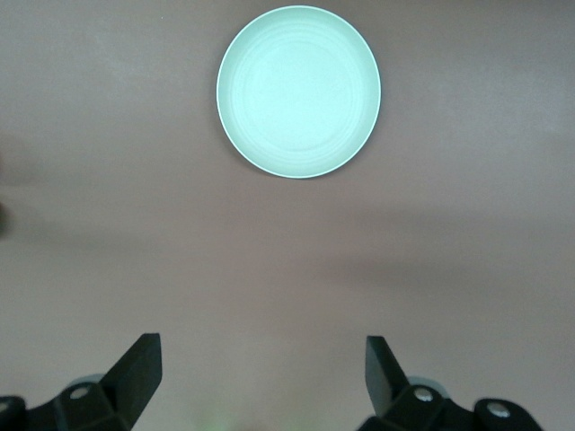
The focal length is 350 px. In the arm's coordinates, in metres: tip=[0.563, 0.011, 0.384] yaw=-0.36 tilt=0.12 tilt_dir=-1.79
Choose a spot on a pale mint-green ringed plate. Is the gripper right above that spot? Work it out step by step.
Pale mint-green ringed plate: pixel (298, 96)
Where the gripper would land: (276, 198)
Error right in the picture ≈ 0.034 m
Error up in the picture ≈ 0.148 m
Picture right, in the arm's axes = (cos(yaw), sin(yaw)) = (cos(-0.36), sin(-0.36)) = (0.936, -0.352)
Picture up, in the arm's axes = (-sin(yaw), cos(yaw)) = (0.352, 0.936)
Move = error right × picture right + error up × picture up = 0.034 × (0.936, -0.352) + 0.148 × (0.352, 0.936) = (0.084, 0.127) m
Goal = tip + move = (0.563, 0.011) + (0.084, 0.127) = (0.647, 0.138) m
Distance to move = √(0.084² + 0.127²) = 0.152 m
Lined up (within 0.02 m)? 0.152 ≥ 0.02, so no
